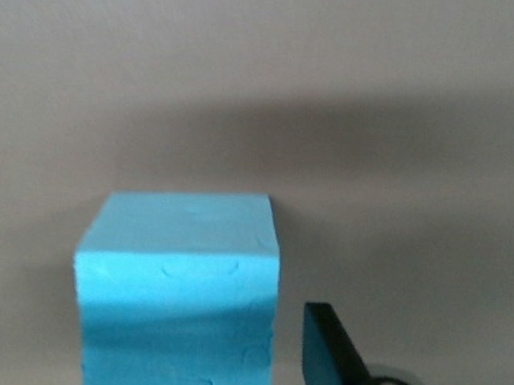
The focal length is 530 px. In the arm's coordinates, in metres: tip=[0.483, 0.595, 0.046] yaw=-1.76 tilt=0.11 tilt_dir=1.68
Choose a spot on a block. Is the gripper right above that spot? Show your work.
Block: pixel (176, 269)
Spot straight below the gripper: (152, 314)
Error right in the picture ≈ 0.008 m
Error up in the picture ≈ 0.017 m
Picture right, in the arm's axes = (cos(yaw), sin(yaw)) = (cos(-1.76), sin(-1.76)) = (-0.188, -0.982)
Picture up, in the arm's axes = (-sin(yaw), cos(yaw)) = (0.982, -0.188)
Move = error right × picture right + error up × picture up = 0.008 × (-0.188, -0.982) + 0.017 × (0.982, -0.188) = (0.015, -0.011) m
Goal = tip + move = (0.483, 0.595) + (0.015, -0.011) = (0.498, 0.584) m
Length of the move = √(0.015² + (-0.011)²) = 0.019 m
Lined up (within 0.02 m)? 0.019 < 0.02, so yes
